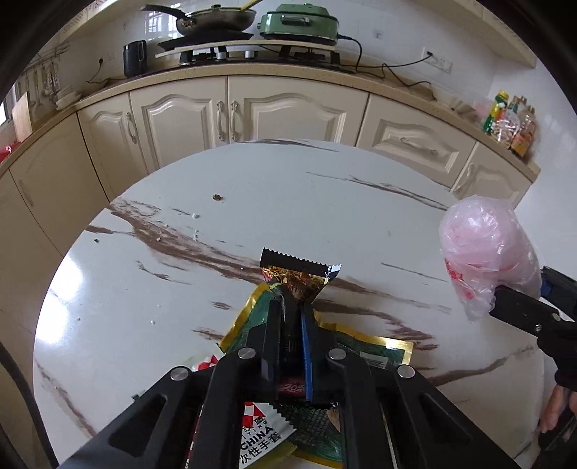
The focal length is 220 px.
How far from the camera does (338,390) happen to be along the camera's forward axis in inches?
2.66

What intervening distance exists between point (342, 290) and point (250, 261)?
0.072 meters

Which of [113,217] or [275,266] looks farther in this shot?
[113,217]

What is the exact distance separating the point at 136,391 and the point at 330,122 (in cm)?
69.0

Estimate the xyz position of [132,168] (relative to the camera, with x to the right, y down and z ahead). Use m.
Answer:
(-0.685, -0.370, 0.778)

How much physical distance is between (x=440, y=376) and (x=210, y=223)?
225 millimetres

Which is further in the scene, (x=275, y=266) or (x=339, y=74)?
(x=339, y=74)

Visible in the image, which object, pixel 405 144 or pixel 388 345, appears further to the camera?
pixel 405 144

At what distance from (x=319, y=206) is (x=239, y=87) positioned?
1.785 ft

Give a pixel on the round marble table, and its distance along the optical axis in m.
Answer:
[253,202], 0.217 m

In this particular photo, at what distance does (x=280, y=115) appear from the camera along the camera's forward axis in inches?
22.74

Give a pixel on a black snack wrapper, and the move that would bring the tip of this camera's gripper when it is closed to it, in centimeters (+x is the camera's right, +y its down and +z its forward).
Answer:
[299, 268], offset (0.6, -2.5, 1.4)

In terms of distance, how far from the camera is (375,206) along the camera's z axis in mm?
233

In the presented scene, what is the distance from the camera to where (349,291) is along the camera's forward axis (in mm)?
165

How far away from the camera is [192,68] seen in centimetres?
46.5

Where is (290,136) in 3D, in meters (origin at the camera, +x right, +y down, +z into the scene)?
(0.001, -0.350, 0.628)

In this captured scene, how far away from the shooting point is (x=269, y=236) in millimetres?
191

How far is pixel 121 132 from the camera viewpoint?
63.6cm

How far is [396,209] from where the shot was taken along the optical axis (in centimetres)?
23.6
